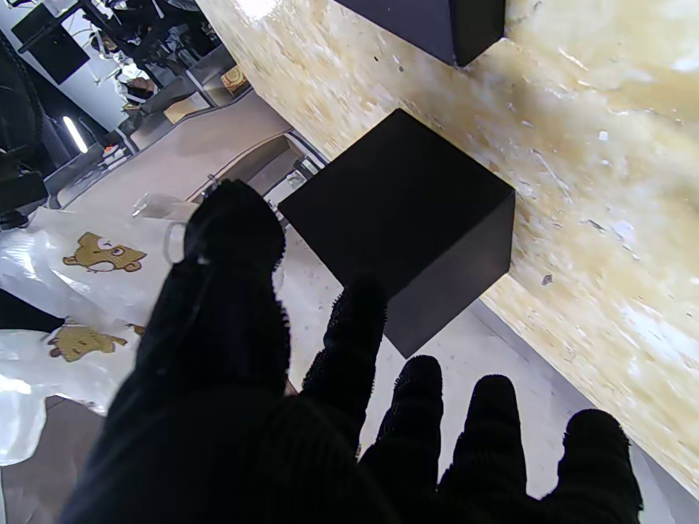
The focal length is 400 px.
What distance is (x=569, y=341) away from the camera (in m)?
0.41

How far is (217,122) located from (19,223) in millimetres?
897

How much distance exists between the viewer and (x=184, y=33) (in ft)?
7.87

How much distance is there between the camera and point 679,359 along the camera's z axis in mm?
265

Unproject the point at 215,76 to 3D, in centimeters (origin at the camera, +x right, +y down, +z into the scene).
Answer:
(-36.7, -51.2, 112.9)

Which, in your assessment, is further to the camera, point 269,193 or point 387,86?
point 269,193

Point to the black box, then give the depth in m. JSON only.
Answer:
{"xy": [413, 219], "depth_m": 0.313}

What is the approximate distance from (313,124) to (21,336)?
53.4 cm

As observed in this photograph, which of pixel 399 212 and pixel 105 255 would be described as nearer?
pixel 105 255

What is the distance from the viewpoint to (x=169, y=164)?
1.02 m

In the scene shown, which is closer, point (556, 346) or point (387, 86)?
point (387, 86)

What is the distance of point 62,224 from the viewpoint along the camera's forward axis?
0.27 metres

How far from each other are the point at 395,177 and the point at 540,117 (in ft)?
0.44

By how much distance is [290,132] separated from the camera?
3.305 feet

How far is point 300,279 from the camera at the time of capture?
79.2 cm

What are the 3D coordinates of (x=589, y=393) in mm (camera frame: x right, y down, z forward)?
(297, 162, 471)

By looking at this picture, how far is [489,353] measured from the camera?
1.991 ft

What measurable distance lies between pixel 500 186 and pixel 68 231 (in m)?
0.31

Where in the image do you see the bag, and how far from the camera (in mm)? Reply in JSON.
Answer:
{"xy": [77, 276], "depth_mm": 266}
